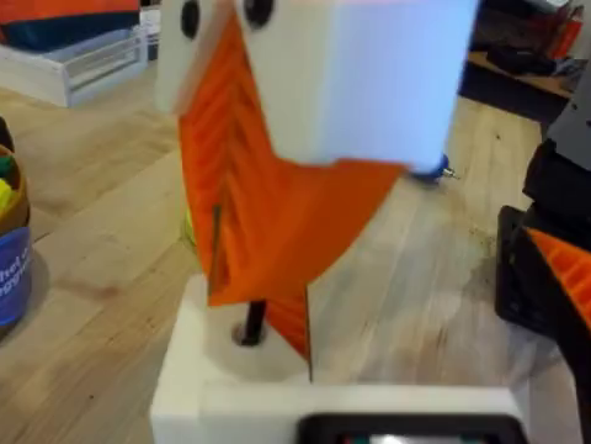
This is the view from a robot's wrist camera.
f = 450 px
**Order the white tray at pixel (63, 62) and the spot at (278, 371) by distance to the camera: which is closest?**
the spot at (278, 371)

**Let me know the depth of the spot at (227, 189). [cm] Round it. Say it as you would aloud.**
thirteen centimetres

**Depth reading at the spot at (342, 310)? [cm] Round it. Say it as you would aloud.**
thirty-eight centimetres

**Depth estimate for the spot at (248, 354), please. [cm] Round it. Say it as you would aloud.**
twelve centimetres

**What's the z-distance of the spot at (389, 133) from the camera? [cm] Round it. Say it as you would aloud.**
nine centimetres

